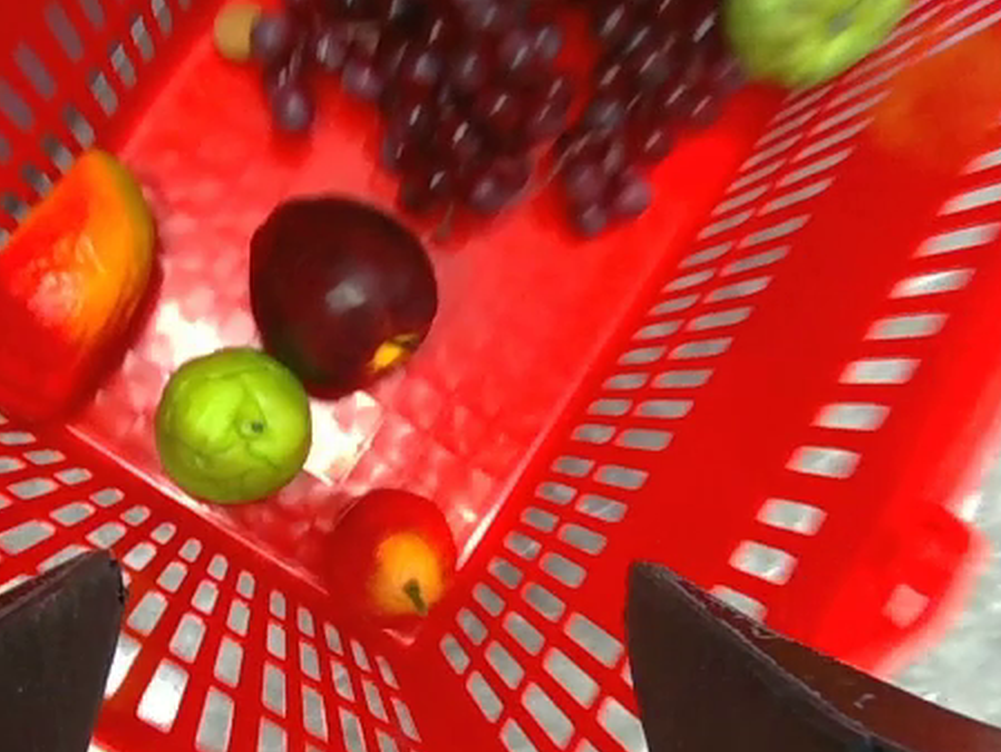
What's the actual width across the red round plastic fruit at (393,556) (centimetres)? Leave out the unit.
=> 5.5
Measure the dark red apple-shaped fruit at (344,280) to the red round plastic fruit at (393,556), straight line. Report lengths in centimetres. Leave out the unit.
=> 11.1
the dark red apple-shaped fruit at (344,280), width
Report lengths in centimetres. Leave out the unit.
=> 8.1
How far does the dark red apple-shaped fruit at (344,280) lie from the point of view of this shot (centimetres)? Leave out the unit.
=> 34.5
